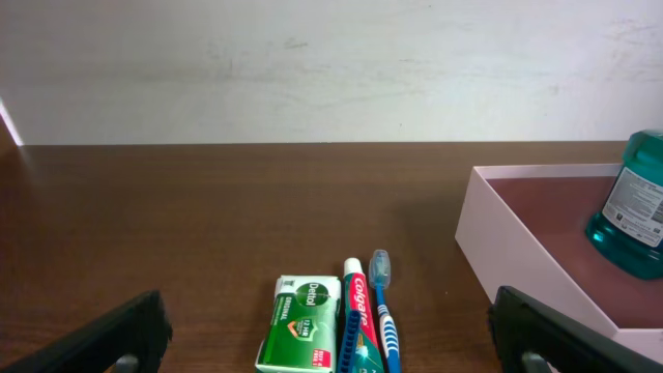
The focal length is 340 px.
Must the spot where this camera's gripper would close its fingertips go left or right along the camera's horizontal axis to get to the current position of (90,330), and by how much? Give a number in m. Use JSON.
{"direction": "left", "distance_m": 0.049}

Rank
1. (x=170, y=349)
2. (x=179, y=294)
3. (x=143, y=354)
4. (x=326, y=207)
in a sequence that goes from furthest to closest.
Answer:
(x=326, y=207) > (x=179, y=294) > (x=170, y=349) > (x=143, y=354)

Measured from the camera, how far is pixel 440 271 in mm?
340

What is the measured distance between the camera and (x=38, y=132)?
23.06 inches

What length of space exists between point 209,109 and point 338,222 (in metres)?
0.325

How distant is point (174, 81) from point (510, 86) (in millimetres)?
569

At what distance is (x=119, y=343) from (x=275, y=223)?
33.6cm

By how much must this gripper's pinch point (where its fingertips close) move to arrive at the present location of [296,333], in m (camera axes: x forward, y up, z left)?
(0.147, -0.071, 0.025)

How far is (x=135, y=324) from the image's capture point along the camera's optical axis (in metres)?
0.080

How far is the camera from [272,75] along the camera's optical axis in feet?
1.817

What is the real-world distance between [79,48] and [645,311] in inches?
30.85

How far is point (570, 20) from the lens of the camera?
1.737 feet

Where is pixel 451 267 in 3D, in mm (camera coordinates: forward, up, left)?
(345, -83, -122)

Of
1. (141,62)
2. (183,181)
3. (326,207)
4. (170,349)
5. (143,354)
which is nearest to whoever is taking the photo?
(143,354)

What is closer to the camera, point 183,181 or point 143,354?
point 143,354

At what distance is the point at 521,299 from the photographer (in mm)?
82

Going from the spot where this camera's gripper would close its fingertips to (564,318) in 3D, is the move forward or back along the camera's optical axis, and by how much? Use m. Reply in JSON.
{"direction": "back", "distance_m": 0.022}

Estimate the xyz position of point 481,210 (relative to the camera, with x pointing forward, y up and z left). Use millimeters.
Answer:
(320, -22, -142)

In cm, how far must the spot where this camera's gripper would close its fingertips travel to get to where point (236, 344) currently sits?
21.1

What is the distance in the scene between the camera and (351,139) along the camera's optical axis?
0.618 metres

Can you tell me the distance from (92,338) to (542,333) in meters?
0.095

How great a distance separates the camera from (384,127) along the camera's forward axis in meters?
0.609

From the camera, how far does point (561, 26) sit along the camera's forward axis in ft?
1.749

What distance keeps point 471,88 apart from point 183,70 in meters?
0.484

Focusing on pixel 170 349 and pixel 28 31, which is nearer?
pixel 170 349

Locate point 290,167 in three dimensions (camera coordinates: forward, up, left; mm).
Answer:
(533, 32, 67)

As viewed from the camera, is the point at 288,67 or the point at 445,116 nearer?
the point at 288,67
